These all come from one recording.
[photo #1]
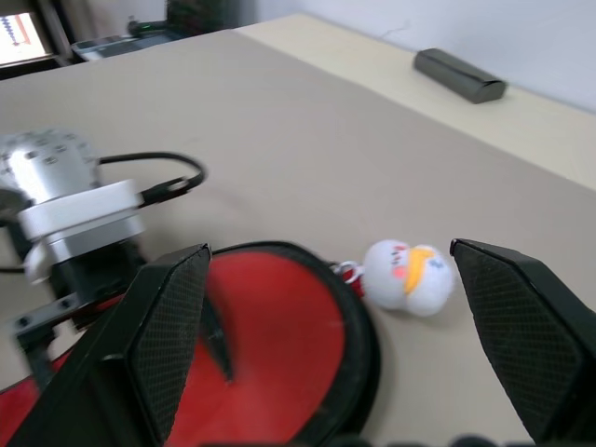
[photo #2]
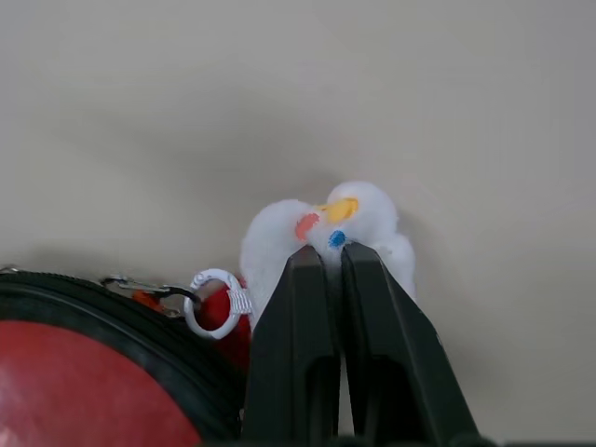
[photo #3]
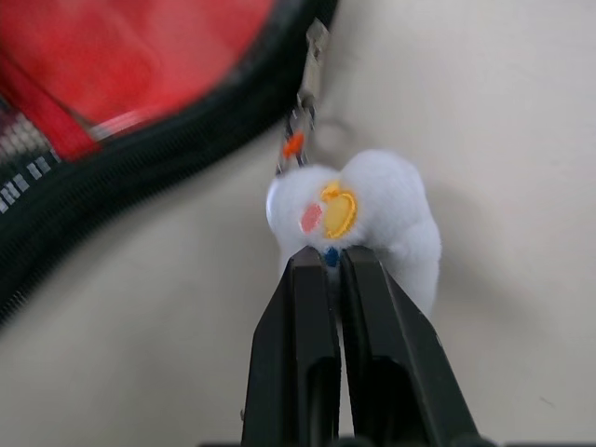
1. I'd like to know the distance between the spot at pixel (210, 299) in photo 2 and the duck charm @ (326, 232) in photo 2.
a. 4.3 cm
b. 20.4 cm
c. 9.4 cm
a
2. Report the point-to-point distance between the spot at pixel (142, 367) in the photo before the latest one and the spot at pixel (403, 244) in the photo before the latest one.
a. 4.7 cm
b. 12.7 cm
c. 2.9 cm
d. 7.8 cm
d
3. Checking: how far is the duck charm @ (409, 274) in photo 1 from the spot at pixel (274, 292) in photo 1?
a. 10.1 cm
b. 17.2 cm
a
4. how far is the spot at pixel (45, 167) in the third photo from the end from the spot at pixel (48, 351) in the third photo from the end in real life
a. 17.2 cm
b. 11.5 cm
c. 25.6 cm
b
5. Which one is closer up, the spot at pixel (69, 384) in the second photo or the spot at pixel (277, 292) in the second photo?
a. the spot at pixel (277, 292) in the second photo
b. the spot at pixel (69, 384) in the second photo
a
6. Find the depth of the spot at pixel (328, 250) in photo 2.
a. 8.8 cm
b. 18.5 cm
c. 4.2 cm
a
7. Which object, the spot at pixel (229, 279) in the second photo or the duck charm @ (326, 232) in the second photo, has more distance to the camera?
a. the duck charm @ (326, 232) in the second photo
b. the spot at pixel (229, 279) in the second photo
b
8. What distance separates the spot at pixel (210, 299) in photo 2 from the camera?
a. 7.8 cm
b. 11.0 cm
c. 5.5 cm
b
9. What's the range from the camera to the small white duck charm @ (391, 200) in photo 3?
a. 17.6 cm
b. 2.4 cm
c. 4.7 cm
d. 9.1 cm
d
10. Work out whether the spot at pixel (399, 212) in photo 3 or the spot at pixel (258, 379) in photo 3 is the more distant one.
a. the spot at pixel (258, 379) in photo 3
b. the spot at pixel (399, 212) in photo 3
b
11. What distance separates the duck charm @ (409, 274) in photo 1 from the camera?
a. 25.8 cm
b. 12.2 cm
a
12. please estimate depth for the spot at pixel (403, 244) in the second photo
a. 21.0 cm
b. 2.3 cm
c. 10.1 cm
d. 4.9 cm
c
